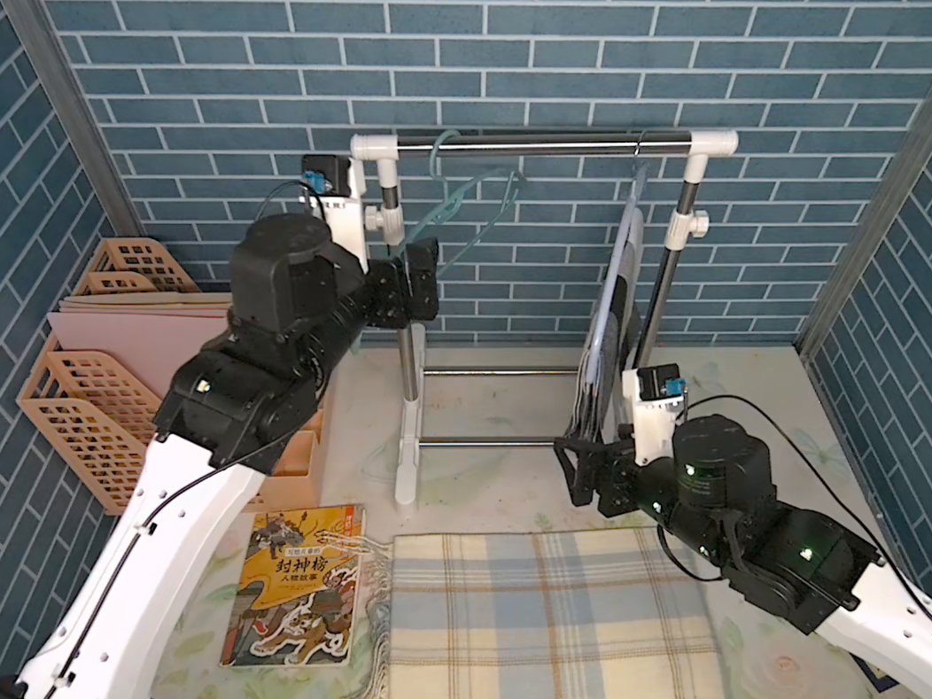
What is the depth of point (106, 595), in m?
0.399
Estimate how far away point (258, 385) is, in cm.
43.0
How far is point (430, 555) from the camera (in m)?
0.942
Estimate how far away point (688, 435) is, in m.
0.524
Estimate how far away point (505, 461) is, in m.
1.073
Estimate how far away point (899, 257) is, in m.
1.019
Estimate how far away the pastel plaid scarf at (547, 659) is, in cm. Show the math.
Physical span ≈ 45.7 cm
Opposite edges: (372, 666), (722, 652)
Span in pixels = √((722 − 372)² + (666 − 652)²) = 350 px
Focal length ≈ 650 px
Distance from the camera = focal length × physical span ÷ span in pixels = 650 × 45.7 ÷ 350 = 84.9 cm
